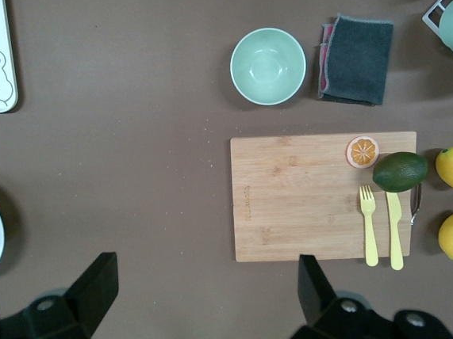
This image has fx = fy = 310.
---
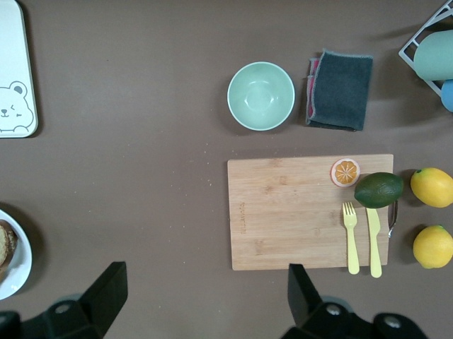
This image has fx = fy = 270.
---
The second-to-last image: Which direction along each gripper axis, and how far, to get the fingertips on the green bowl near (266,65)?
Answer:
right: 7.6 cm, up: 16.2 cm, forward: 38.2 cm
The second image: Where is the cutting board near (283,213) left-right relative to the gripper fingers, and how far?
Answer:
right: 12.8 cm
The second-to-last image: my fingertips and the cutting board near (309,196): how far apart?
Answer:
42.6 cm
